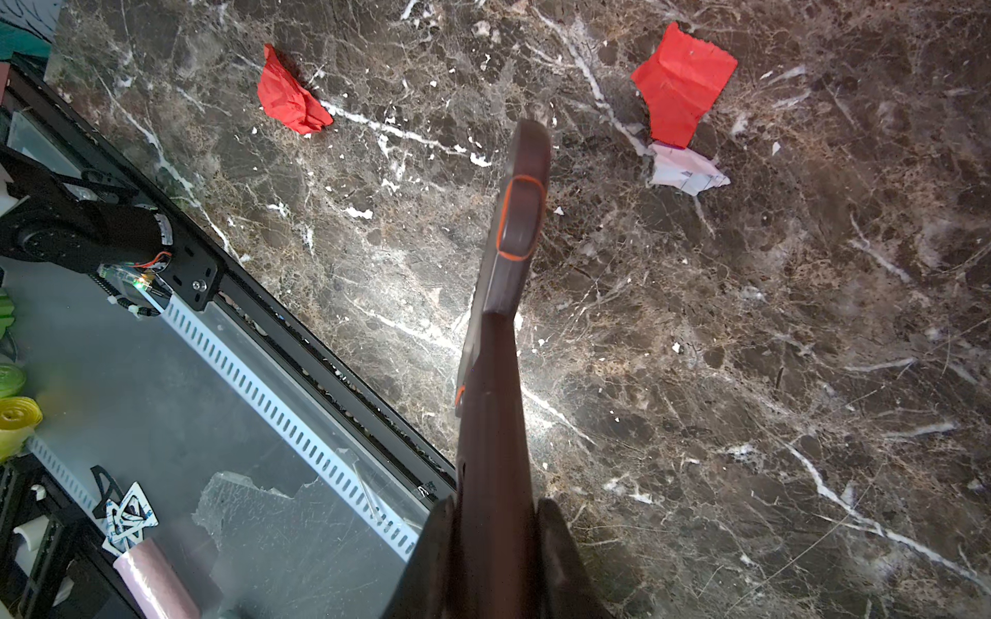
Determine whether the red paper scrap at (683, 76) is wider than 100 millimetres.
Answer:
No.
What is the distance between the camera and the red paper scrap at (683, 76)? Give it in millimetres. Roughly is fine.
Answer:
266 millimetres.
